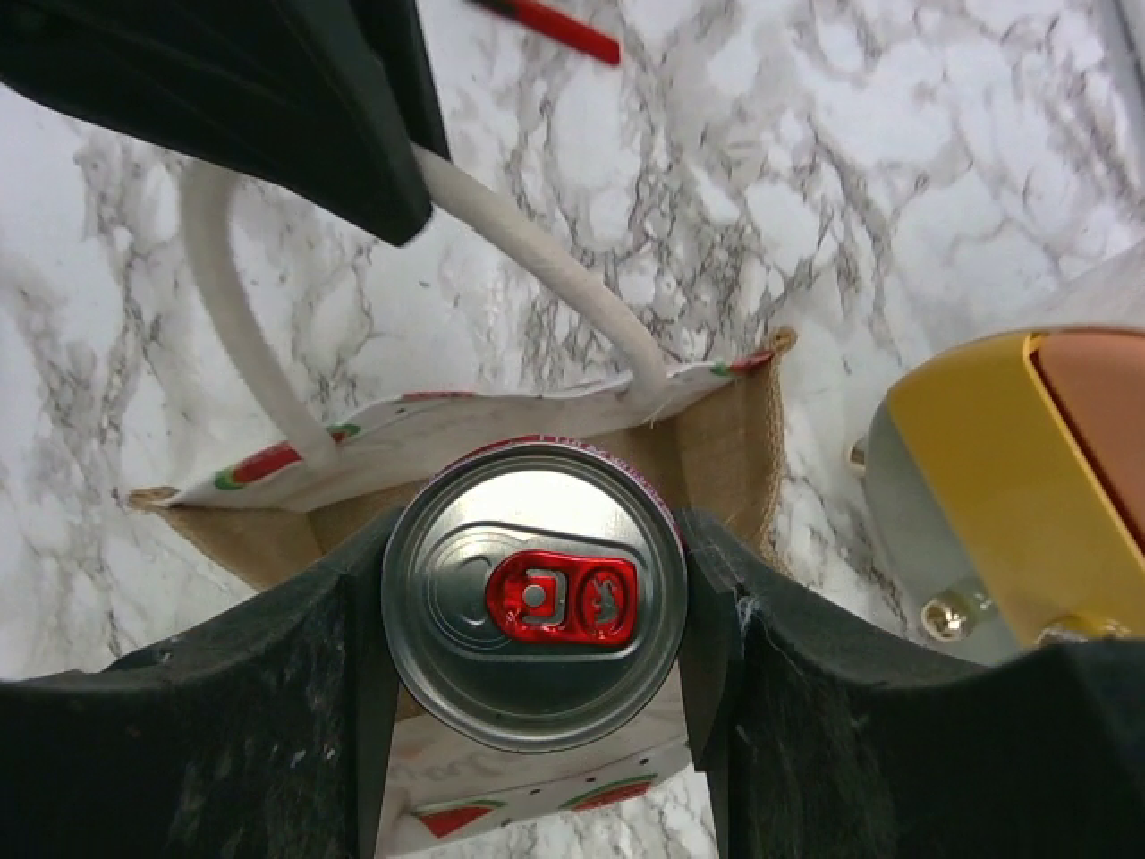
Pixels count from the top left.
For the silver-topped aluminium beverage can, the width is 5cm.
